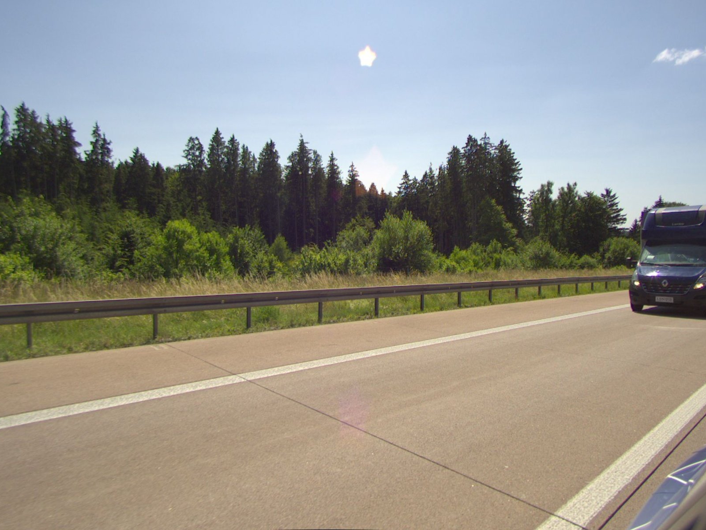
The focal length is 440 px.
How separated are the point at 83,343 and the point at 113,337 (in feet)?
1.58

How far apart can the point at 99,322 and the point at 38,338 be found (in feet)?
6.29

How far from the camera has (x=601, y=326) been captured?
10340 millimetres

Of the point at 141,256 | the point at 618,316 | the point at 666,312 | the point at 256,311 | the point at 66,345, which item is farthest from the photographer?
the point at 141,256

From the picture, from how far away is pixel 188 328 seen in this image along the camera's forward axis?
8.94 meters

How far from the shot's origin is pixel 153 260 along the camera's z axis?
93.5ft

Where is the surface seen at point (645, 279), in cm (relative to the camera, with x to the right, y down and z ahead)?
(878, 42, 1367)

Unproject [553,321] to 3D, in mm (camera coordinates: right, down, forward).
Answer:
(4850, 1319, 10933)

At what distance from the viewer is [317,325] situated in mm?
9794

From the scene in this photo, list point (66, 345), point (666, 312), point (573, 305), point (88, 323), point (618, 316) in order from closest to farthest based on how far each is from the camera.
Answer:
point (66, 345)
point (88, 323)
point (618, 316)
point (666, 312)
point (573, 305)

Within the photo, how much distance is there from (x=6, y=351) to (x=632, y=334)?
1128 cm

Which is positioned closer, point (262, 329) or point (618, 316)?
point (262, 329)

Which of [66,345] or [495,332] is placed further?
[495,332]

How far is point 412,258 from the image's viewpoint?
36340 millimetres

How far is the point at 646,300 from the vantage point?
13.7m

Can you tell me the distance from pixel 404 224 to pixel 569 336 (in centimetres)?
2987

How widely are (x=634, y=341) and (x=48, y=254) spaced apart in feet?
87.0

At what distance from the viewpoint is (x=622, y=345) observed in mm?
8031

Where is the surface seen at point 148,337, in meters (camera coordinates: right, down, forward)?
(-3.89, 1.32, 8.13)

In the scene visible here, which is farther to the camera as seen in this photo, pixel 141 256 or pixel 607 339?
pixel 141 256

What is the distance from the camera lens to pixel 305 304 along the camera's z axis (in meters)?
12.7

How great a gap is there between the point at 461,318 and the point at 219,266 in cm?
2343

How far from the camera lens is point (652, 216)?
1466cm
